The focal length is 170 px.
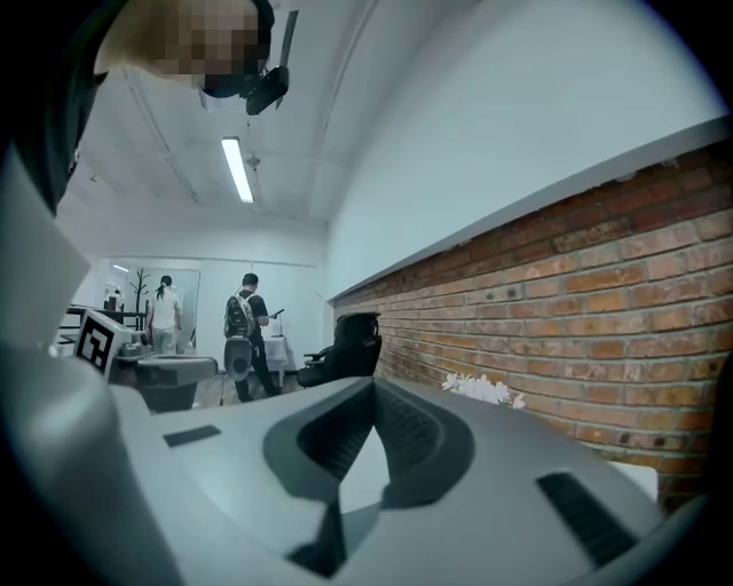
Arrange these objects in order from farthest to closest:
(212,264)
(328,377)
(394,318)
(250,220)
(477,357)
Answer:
1. (250,220)
2. (212,264)
3. (394,318)
4. (328,377)
5. (477,357)

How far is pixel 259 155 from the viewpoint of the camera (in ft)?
5.92

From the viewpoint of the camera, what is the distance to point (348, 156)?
1975 mm

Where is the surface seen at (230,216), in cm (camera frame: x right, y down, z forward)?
(-302.8, -161.4, 289.5)

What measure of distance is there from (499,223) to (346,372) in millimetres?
921

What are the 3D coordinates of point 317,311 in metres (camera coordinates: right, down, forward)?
(-1.123, 0.417, 3.456)

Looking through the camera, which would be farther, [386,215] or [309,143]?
[309,143]

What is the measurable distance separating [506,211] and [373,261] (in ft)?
3.03

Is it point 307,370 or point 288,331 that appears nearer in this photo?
point 307,370

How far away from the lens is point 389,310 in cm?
129.0

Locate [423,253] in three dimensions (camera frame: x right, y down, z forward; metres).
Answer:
(0.249, -0.186, 0.800)

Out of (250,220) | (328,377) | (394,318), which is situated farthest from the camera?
(250,220)

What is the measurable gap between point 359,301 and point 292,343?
6.710 ft

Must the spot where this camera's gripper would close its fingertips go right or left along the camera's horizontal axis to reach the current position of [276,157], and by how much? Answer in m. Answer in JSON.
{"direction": "left", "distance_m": 1.371}

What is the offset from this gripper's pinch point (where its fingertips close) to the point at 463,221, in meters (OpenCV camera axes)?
(0.324, -0.298, 0.423)

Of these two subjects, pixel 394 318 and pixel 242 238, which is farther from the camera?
pixel 242 238

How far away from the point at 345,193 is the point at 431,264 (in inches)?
82.75

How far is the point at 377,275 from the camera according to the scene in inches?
49.14

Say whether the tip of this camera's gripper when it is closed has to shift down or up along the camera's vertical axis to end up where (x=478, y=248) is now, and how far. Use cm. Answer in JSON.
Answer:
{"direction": "up", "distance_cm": 22.8}

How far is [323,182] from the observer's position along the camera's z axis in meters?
2.50

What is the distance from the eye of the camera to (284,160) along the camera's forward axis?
78.74 inches

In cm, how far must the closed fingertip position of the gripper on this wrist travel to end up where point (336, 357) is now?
71.6

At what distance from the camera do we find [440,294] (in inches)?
32.24

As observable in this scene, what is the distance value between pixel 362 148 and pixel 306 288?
2709 mm

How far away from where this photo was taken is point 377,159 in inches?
50.40

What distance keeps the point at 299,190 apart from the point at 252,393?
3.50 meters

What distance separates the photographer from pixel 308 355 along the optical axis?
2.27 m
